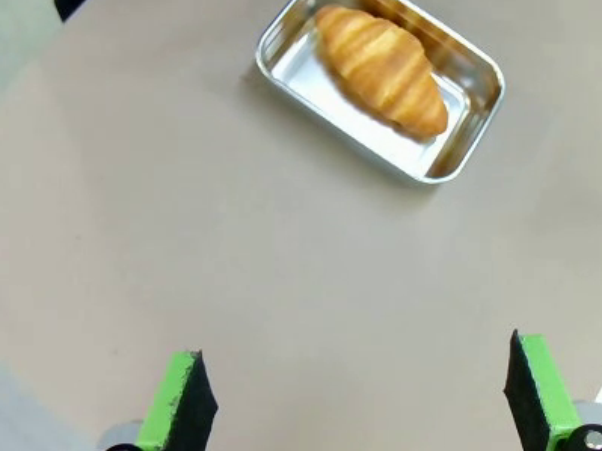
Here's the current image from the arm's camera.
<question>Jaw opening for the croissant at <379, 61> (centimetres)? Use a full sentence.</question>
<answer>The croissant at <379, 61> measures 7.2 cm across.</answer>
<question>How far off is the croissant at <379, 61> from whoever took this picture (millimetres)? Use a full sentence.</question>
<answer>From the viewpoint of this photo, the croissant at <379, 61> is 436 mm away.</answer>
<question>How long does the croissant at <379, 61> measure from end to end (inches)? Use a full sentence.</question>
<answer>From one end to the other, the croissant at <379, 61> is roughly 5.7 in.</answer>
